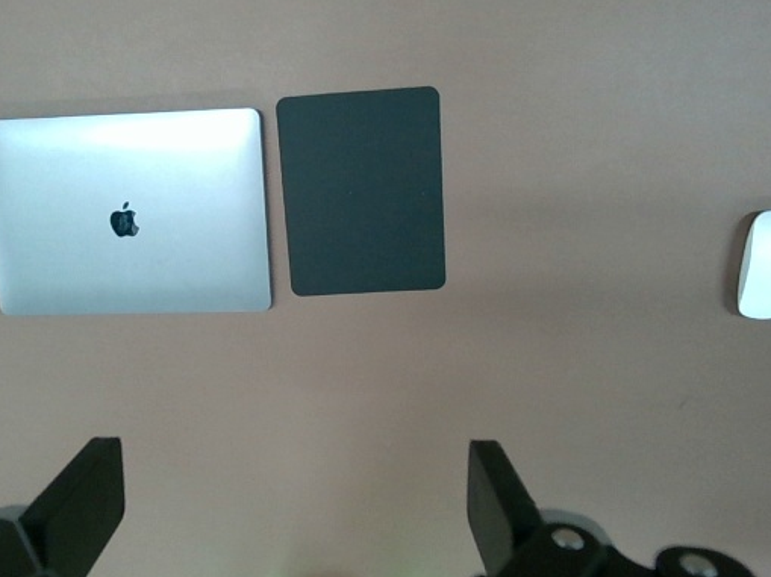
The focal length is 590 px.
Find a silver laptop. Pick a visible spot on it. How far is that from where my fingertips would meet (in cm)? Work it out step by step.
Where the fingertips would meet: pixel (295, 470), depth ~ 16.4 cm
Silver laptop: pixel (123, 212), depth ~ 61.8 cm
Forward = object depth - fingertip depth = 61.8 - 16.4 = 45.4 cm
Right of the fingertips ~ -21.0 cm
Down from the fingertips ~ -10.0 cm
Straight-line distance = sqrt(forward**2 + right**2 + down**2) = sqrt(45.4**2 + (-21.0)**2 + (-10.0)**2) = 51.0 cm
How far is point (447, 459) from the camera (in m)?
0.664
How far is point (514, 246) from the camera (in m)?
0.613
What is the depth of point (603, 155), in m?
0.591
